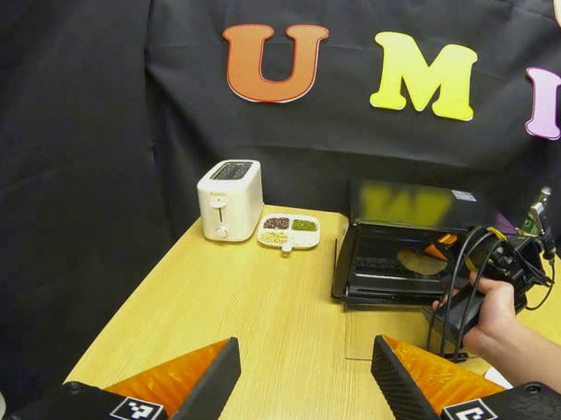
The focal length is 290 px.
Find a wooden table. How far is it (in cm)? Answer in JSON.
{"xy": [244, 323], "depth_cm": 43.2}
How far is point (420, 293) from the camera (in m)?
0.489
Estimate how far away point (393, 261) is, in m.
0.529
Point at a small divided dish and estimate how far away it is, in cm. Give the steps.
Position in the image: (288, 230)
Edges: (257, 233), (320, 233)
Span in pixels = 320 − 257 = 63 px
Physical span ≈ 14.2 cm
Distance from the camera = focal length × physical span / span in pixels = 290 × 14.2 / 63 = 65.4 cm
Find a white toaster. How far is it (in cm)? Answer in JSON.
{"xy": [230, 199], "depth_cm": 57.0}
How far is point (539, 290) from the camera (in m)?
0.521
